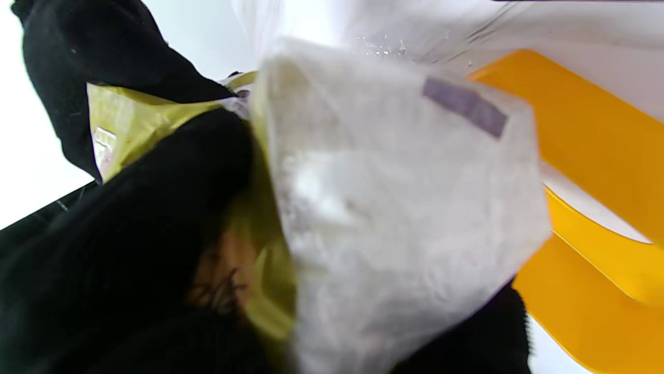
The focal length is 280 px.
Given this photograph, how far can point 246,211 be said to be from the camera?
0.229ft

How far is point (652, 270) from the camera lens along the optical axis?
0.526ft

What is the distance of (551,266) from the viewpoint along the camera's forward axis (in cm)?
20.0

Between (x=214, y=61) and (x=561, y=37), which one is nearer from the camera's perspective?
(x=561, y=37)

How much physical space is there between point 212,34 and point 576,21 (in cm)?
78.0

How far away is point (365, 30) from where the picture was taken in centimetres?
27.9

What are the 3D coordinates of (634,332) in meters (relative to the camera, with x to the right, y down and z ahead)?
(0.178, 0.082, 0.161)

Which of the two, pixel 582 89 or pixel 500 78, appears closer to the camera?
pixel 582 89

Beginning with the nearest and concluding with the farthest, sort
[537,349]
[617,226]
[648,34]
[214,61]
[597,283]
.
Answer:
[648,34]
[617,226]
[597,283]
[537,349]
[214,61]

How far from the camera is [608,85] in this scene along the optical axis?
133mm

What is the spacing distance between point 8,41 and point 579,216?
1.064 m

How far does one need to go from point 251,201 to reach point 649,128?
180mm

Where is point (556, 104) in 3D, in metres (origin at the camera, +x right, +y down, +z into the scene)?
(0.126, -0.049, 0.156)

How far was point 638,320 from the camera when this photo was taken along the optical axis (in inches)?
6.51

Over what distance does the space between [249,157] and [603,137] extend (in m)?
0.179

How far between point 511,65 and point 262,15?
0.509 m

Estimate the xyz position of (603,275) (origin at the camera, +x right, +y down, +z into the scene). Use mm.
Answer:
(188, 57, 190)

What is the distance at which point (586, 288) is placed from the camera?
7.43 inches

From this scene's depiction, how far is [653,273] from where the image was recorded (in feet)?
0.527

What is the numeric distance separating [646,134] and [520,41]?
0.251ft

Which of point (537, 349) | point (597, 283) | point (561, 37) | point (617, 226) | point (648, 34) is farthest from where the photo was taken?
point (537, 349)

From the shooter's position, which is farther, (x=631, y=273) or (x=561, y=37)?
(x=631, y=273)

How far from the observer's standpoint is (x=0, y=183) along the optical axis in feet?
2.933
